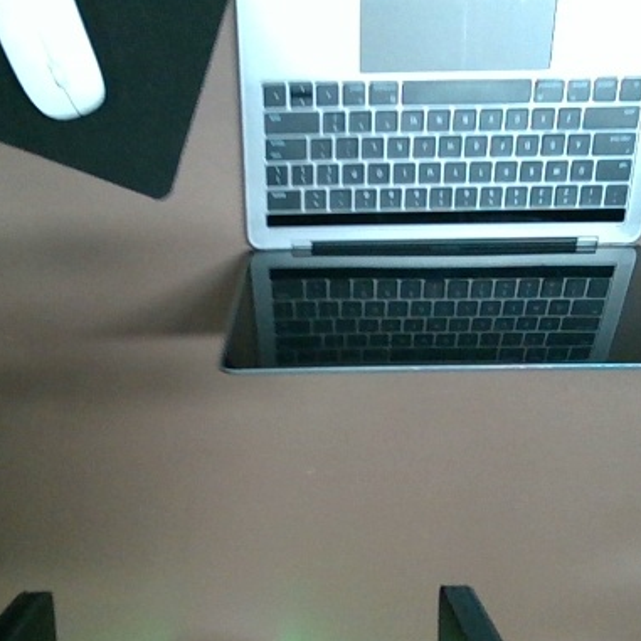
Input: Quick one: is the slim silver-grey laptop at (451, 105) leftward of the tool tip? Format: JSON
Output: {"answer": false}
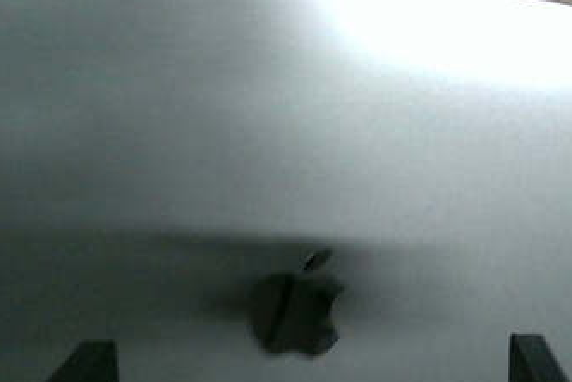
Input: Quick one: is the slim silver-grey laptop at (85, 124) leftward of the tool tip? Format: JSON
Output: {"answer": true}
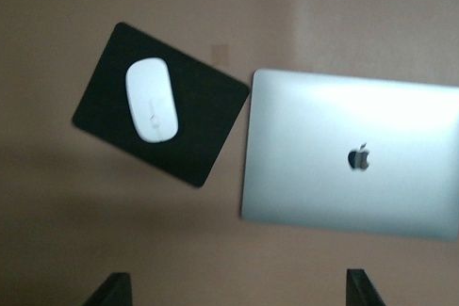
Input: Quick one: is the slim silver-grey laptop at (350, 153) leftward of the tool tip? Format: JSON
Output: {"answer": false}
